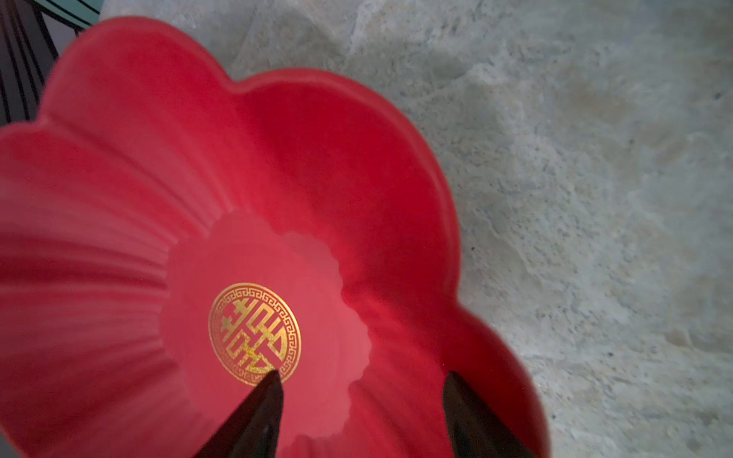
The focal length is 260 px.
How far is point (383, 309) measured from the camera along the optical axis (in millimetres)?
122

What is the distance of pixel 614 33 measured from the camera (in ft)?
0.313

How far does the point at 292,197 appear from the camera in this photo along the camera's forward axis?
0.411ft

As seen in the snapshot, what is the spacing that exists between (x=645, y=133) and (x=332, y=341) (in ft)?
0.517

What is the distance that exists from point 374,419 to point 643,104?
0.170 metres

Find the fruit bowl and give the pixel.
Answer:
(356, 158)

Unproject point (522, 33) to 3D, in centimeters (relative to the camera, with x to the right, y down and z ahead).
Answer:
(6.4, -7.5, 10.2)

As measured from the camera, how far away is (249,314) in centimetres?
14.5

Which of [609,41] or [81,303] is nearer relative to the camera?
[609,41]

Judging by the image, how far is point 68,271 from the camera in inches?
4.99

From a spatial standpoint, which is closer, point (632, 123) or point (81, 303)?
point (632, 123)

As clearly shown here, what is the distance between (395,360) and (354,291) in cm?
3.6

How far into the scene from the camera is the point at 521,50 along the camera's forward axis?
10.3 cm

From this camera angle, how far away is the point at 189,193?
0.433 ft

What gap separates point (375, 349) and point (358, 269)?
0.130 ft

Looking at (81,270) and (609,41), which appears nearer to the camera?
(609,41)

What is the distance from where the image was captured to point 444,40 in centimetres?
11.0

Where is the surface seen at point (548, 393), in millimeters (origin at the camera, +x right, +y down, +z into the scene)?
(89, 71, 122)
